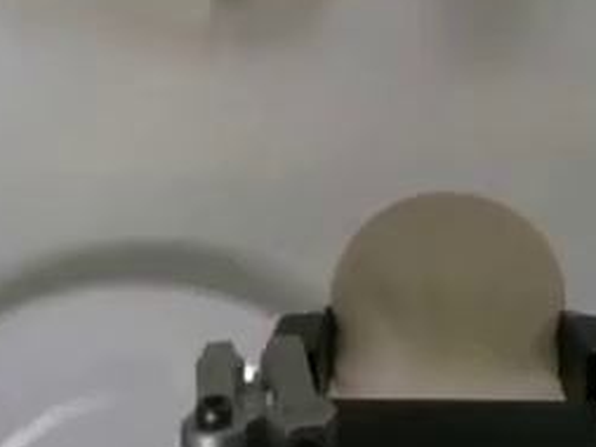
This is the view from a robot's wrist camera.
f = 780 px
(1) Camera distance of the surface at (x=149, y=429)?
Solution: 453 mm.
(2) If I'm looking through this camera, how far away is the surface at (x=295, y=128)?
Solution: 482 mm.
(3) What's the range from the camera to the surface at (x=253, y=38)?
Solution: 485 mm.
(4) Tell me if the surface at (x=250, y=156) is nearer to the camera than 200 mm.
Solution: No.
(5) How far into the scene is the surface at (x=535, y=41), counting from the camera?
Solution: 501 mm.
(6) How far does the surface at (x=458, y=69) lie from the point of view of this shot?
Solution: 495 mm.
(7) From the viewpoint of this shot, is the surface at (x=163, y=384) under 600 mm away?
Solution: Yes.
